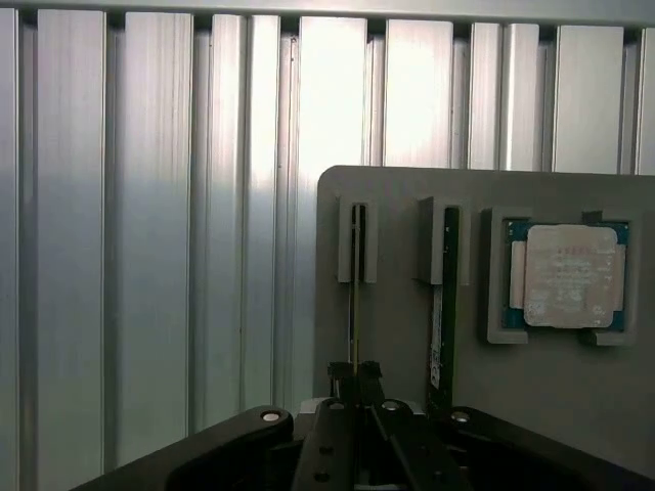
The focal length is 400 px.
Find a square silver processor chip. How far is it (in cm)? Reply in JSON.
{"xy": [571, 271], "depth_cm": 16.7}
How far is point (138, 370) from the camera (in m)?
0.19
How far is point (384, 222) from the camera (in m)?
0.18
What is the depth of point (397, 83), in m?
0.19
